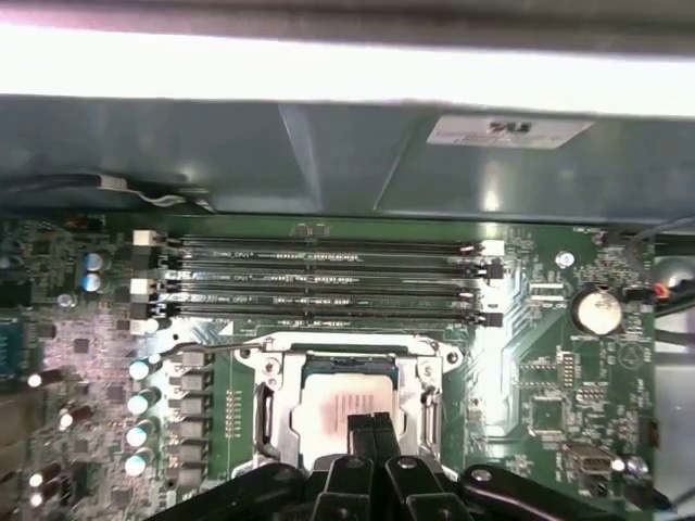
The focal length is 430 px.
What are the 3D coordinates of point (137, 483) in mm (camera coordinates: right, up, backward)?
(-94, -98, -192)

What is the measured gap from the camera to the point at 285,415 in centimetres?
18.8

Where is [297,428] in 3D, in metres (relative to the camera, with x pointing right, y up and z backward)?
(-0.021, -0.071, -0.188)

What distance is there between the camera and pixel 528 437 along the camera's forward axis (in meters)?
0.197

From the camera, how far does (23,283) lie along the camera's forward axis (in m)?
0.190

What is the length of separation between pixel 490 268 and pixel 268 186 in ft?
0.321

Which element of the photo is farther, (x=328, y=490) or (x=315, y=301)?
(x=315, y=301)

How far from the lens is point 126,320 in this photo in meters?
0.194

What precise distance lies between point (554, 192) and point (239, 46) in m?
0.127

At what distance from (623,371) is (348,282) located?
0.444 ft

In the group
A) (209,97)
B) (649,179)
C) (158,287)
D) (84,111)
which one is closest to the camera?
(209,97)

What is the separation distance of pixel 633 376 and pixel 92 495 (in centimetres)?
25.3

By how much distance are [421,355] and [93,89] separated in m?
0.168

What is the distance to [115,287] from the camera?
0.639 ft

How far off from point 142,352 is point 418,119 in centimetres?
16.7

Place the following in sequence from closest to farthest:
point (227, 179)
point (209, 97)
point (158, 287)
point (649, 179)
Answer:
1. point (209, 97)
2. point (649, 179)
3. point (227, 179)
4. point (158, 287)

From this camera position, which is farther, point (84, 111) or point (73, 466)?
point (73, 466)

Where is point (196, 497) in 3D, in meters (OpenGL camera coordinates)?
(-0.034, -0.053, -0.096)

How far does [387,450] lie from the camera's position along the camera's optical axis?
127 mm

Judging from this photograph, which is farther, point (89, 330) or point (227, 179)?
point (89, 330)

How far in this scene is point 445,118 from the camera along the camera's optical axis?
0.083 m

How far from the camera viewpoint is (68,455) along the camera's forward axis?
0.629ft

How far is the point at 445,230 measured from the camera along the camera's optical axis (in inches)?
7.75
